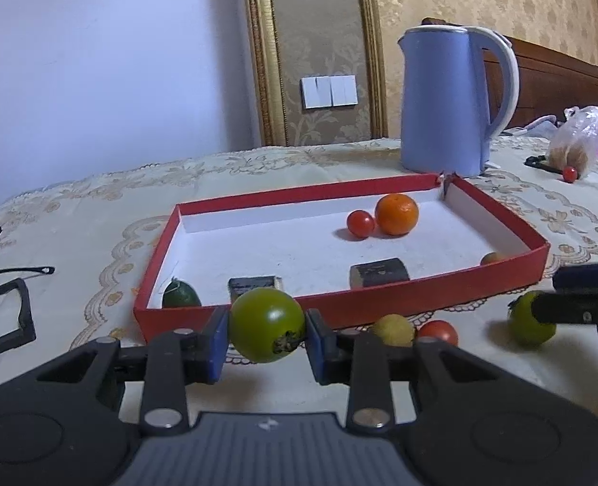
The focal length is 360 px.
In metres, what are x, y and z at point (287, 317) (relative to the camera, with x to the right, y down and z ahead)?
(-0.004, 0.029, 0.138)

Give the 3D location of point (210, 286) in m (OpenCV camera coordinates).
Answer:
(-0.072, 0.036, 0.281)

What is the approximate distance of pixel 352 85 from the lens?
976 mm

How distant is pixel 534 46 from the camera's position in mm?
1217

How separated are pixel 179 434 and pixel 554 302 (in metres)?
0.188

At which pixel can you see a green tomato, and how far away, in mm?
[266,331], 134 mm

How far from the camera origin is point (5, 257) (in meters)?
0.348

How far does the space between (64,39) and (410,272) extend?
1.016 m

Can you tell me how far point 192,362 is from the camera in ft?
0.312

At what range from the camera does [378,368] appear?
8.2 centimetres

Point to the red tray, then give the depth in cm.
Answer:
(421, 300), 22.5 cm

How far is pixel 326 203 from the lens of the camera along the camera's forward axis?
38.6 cm

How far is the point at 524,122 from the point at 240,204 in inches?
58.42

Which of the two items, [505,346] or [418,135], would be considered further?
[418,135]

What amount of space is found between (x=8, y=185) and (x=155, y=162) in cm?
47.3

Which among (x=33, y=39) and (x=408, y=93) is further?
(x=33, y=39)

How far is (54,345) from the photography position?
0.216 meters

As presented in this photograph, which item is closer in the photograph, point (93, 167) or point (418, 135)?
point (418, 135)

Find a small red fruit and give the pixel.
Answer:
(570, 174)

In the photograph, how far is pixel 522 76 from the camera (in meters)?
1.205

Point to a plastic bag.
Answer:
(579,143)

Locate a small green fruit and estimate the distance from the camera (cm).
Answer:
(180, 296), 21.7 cm
